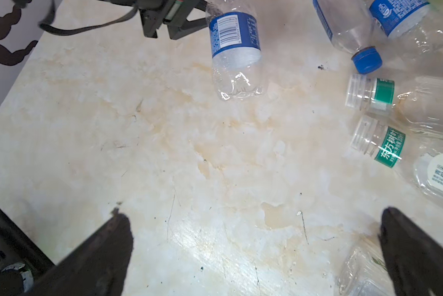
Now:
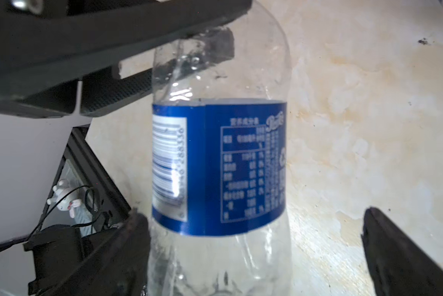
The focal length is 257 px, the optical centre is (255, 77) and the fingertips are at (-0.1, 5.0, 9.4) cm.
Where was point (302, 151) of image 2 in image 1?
[233, 155]
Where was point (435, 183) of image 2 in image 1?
[330, 168]
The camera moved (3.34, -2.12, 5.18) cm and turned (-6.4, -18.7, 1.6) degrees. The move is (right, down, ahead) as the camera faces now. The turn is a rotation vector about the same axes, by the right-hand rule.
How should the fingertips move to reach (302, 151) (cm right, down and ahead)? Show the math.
Match in image 1: (233, 155)
Lens distortion: small
With the camera's turn undone = (233, 155) rotated by (6.4, 18.7, -1.6) degrees = (319, 125)
Disparity in y = 125 - 151 = -26 px
Pixels from centre = 125 - 77 = 48 px
Depth = (focal length * move down - pixels from centre * move ahead) / disparity = (257 * (-2.12) - 48 * 5.18) / (-26) = (-544.84 - 248.64) / (-26) = -793.48 / (-26) = 30.5 cm
Right of the camera: about 5.7 cm
Down from the camera: about 8.2 cm
Offset = (right, down, depth) - fingertips = (5.7, 8.2, 30.5) - (-0.1, 5.0, 9.4) = (5.8, 3.2, 21.1) cm
If I closed now, would that point be between the fingertips? no
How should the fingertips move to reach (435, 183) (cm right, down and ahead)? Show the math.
Match in image 1: (330, 168)
Lens distortion: small
With the camera's turn undone = (330, 168) rotated by (6.4, 18.7, -1.6) degrees = (432, 145)
Disparity in y = 145 - 183 = -38 px
Pixels from centre = 145 - 77 = 68 px
Depth = (focal length * move down - pixels from centre * move ahead) / disparity = (257 * (-2.12) - 68 * 5.18) / (-38) = (-544.84 - 352.24) / (-38) = -897.08 / (-38) = 23.6 cm
Right of the camera: about 16.7 cm
Down from the camera: about 9.2 cm
Offset = (right, down, depth) - fingertips = (16.7, 9.2, 23.6) - (-0.1, 5.0, 9.4) = (16.8, 4.2, 14.2) cm
If I closed now, would that point be between the fingertips? no
